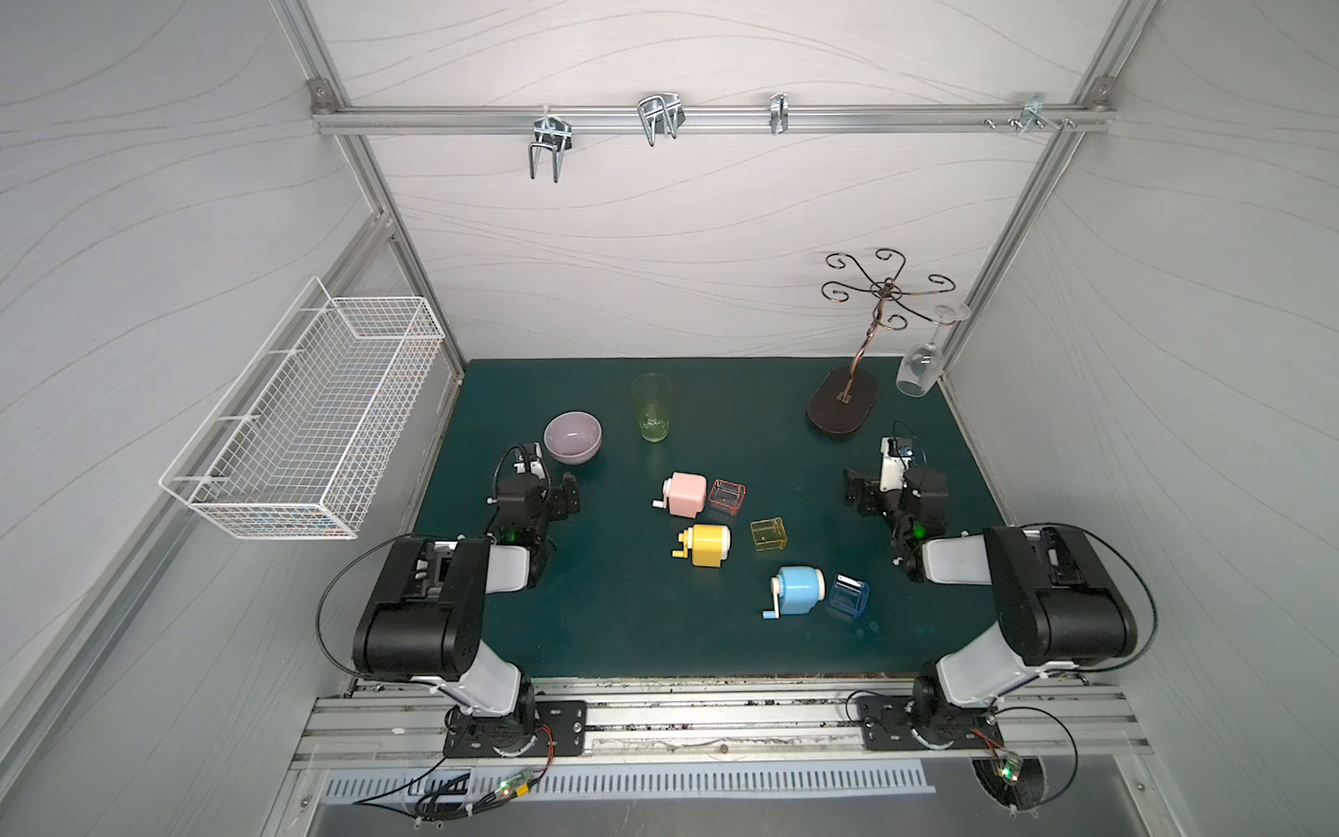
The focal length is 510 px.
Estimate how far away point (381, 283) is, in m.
0.965
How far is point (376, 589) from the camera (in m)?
0.480
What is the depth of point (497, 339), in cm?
122.1
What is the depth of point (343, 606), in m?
0.837
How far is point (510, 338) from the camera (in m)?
1.235
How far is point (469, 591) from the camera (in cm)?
48.1
